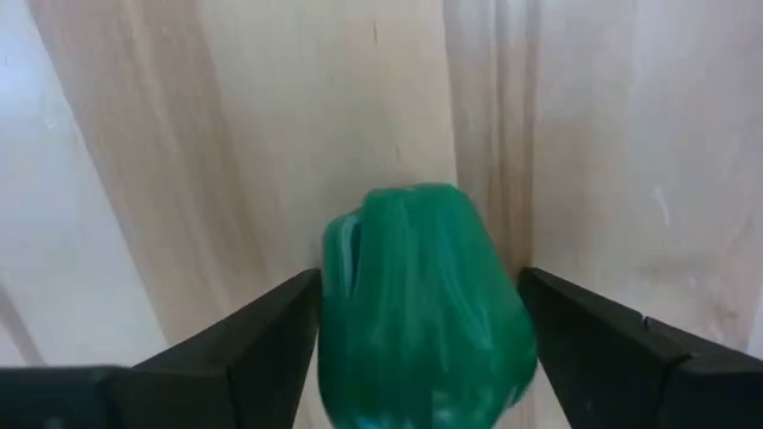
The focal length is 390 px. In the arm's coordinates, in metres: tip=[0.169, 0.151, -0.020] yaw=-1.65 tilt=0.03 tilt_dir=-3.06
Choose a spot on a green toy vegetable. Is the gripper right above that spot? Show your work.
Green toy vegetable: pixel (423, 312)
Where the gripper would land: (420, 283)
Error right in the picture ~ -0.002 m
Error up in the picture ~ 0.010 m (measured in the arm's xy plane; from this camera angle, the point appears below the landing spot)
Picture right, in the arm's axes = (cos(yaw), sin(yaw)) = (cos(-1.65), sin(-1.65)) = (-0.079, -0.997)
Picture up, in the arm's axes = (-sin(yaw), cos(yaw)) = (0.997, -0.079)
Move = error right * picture right + error up * picture up = -0.002 * (-0.079, -0.997) + 0.010 * (0.997, -0.079) = (0.010, 0.001) m
Target = tip + move = (0.169, 0.151) + (0.010, 0.001) = (0.179, 0.152) m
Distance to move = sqrt(0.010**2 + 0.001**2) = 0.010 m
Lined up (within 0.02 m)? 0.010 < 0.02, so yes
